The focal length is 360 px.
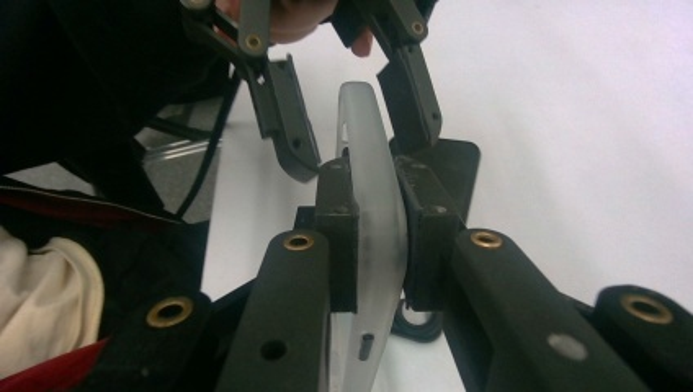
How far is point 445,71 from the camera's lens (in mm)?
365

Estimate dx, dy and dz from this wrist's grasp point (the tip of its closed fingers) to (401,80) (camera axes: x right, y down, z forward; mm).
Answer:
(14, -53, 32)

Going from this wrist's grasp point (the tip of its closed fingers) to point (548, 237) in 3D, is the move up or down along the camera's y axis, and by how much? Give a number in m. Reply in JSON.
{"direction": "down", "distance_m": 0.022}

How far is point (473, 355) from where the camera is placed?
6.6 cm

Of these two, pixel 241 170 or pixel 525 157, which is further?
pixel 241 170

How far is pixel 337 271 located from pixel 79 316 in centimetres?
33.1

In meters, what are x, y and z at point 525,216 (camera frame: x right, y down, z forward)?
(0.129, 0.015, 0.255)

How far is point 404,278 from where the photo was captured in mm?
87

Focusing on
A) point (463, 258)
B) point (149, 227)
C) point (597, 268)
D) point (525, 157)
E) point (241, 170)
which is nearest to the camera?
point (463, 258)

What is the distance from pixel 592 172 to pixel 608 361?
0.877ft

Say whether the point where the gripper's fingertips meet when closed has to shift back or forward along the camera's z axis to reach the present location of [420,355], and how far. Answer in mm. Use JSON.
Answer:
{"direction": "forward", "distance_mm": 104}

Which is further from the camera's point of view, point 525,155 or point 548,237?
point 525,155

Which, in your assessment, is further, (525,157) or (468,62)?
(468,62)

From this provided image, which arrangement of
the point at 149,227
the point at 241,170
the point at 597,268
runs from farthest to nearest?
the point at 149,227 → the point at 241,170 → the point at 597,268

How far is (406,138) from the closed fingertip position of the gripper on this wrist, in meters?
0.05

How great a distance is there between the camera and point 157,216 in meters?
0.41

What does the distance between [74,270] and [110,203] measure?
0.08 m

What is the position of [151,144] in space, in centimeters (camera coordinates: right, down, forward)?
(-83.2, -21.9, 151.2)

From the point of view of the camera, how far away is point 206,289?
27.2 cm

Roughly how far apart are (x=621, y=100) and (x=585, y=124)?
0.140 feet

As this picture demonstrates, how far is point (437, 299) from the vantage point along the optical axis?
83 mm

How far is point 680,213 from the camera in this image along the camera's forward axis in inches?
9.21

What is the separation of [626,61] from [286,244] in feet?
1.28

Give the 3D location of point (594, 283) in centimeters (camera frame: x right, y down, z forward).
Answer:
(15.5, 5.5, 22.0)

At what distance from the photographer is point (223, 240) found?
0.972 feet

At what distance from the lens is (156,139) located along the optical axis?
152.6cm

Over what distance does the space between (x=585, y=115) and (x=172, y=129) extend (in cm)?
143.6
